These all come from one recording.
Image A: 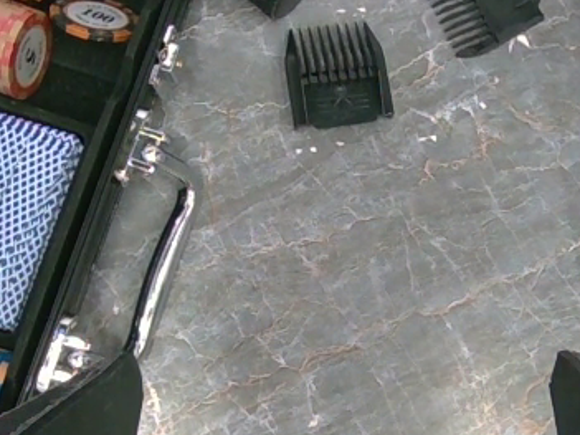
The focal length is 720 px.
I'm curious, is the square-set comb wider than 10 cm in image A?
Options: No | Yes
No
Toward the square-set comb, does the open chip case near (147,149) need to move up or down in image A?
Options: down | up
up
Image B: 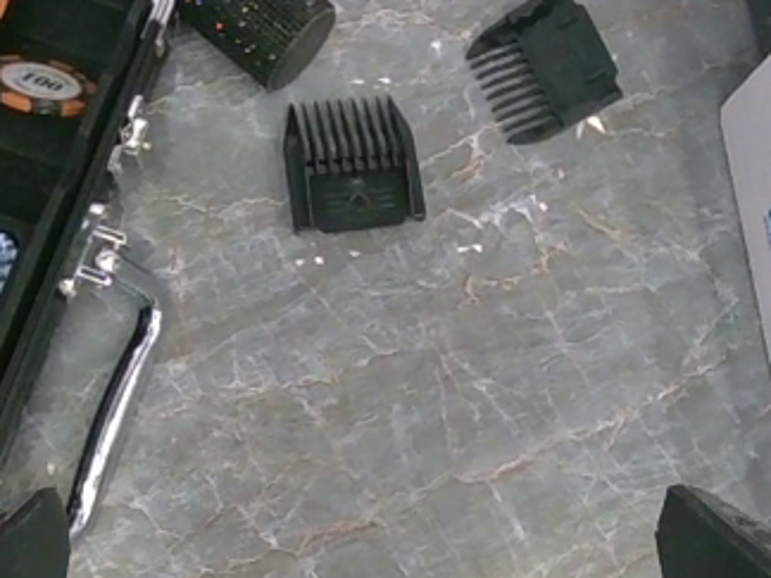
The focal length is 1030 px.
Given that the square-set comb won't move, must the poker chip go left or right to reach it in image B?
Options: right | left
right
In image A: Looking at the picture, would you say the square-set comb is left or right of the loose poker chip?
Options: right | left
right
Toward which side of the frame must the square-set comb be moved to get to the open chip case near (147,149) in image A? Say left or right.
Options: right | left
left
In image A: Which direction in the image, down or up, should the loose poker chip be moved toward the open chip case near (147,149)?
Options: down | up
down
